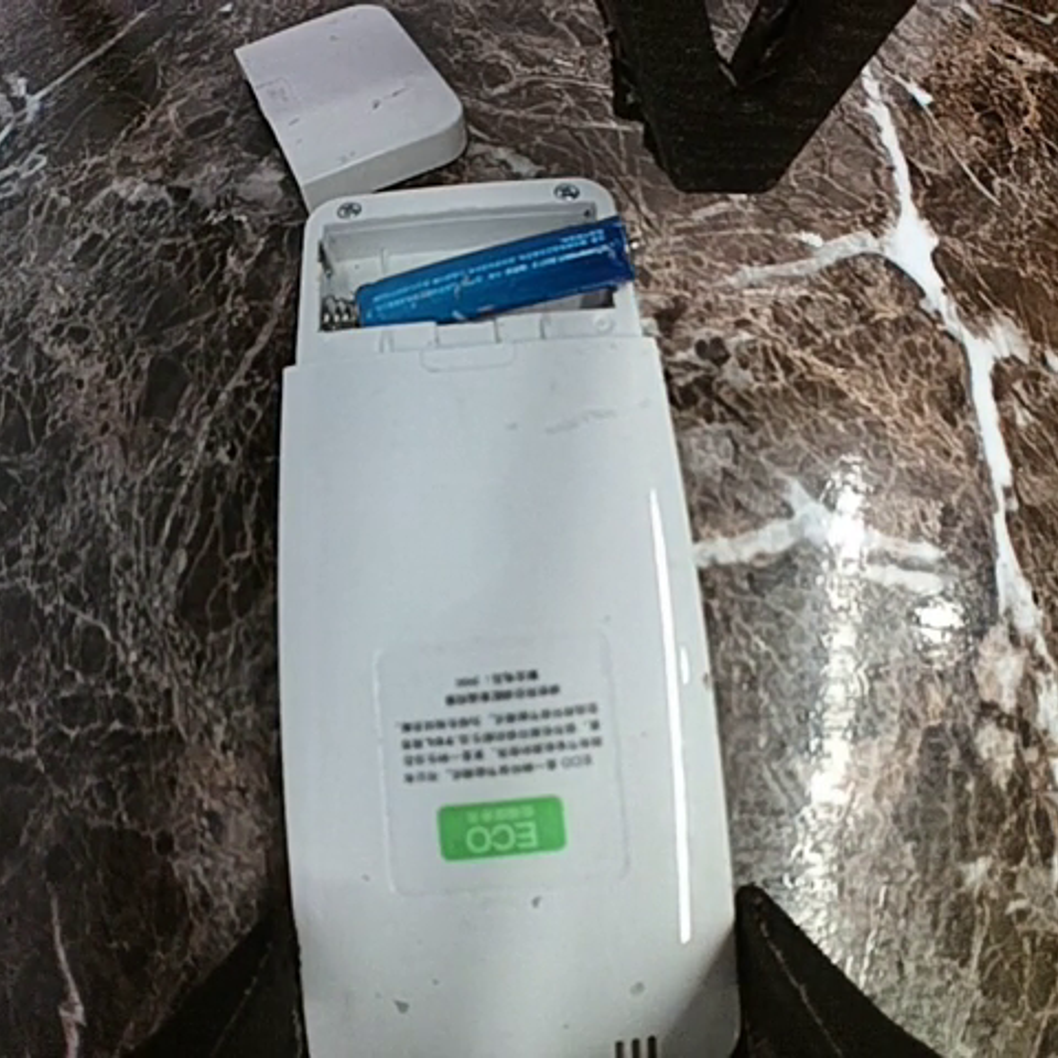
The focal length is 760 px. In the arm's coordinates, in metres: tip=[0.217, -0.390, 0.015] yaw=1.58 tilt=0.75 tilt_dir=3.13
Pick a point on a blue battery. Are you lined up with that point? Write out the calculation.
Blue battery: pixel (565, 263)
Spot straight below the gripper: (524, 932)
Offset right in the image ≈ 0.008 m
Offset up in the image ≈ 0.091 m
Image right, in the arm's axes = (cos(yaw), sin(yaw)) = (cos(1.58), sin(1.58)) = (-0.009, 1.000)
Image up, in the arm's axes = (-sin(yaw), cos(yaw)) = (-1.000, -0.009)
Move = offset right * image right + offset up * image up = 0.008 * (-0.009, 1.000) + 0.091 * (-1.000, -0.009) = (-0.091, 0.007) m
New position = tip + move = (0.217, -0.390) + (-0.091, 0.007) = (0.126, -0.383) m
Distance to move = sqrt((-0.091)^2 + 0.007^2) = 0.091 m
Lined up (within 0.02 m)? 0.091 >= 0.02, so no
